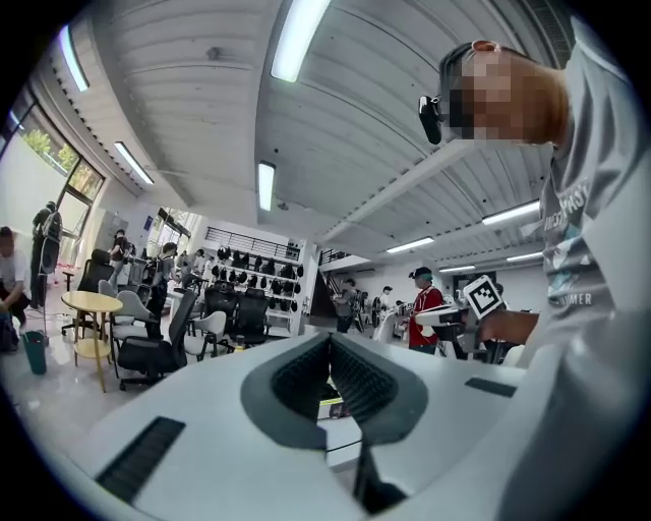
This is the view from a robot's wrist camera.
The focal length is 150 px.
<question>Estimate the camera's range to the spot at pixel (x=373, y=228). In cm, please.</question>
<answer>The camera is 349.4 cm from the spot at pixel (x=373, y=228).</answer>
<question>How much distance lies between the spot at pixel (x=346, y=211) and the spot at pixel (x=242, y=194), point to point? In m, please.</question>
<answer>Roughly 2.122 m.</answer>
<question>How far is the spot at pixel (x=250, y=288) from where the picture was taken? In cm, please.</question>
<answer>Roughly 247.3 cm.</answer>
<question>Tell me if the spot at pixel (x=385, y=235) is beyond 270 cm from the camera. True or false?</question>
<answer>True</answer>
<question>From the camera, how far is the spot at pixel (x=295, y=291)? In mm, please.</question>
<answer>Maybe 3412 mm.</answer>
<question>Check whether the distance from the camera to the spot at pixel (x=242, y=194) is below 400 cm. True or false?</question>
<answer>True</answer>
